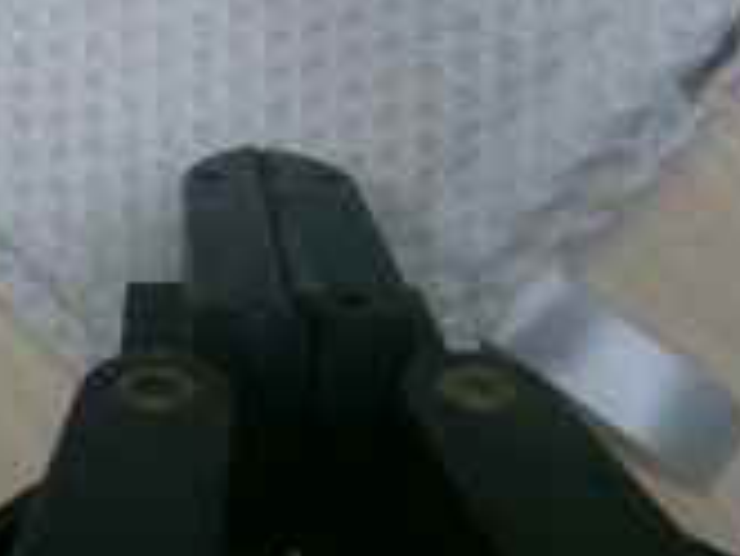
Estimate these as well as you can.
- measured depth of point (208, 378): 5.6 centimeters.
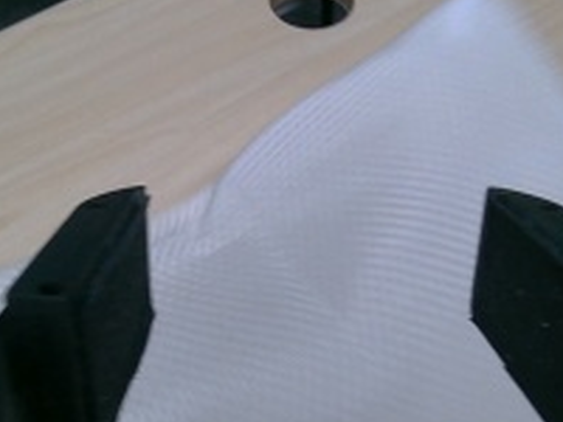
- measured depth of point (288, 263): 27.8 centimeters.
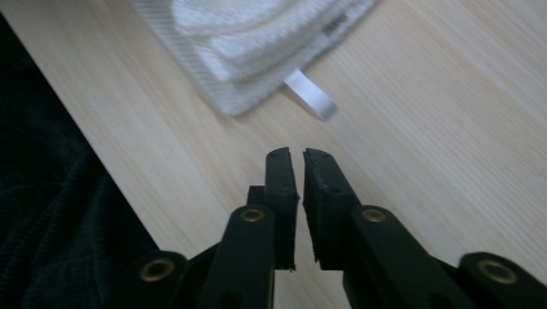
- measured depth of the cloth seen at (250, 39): 15.7 centimeters.
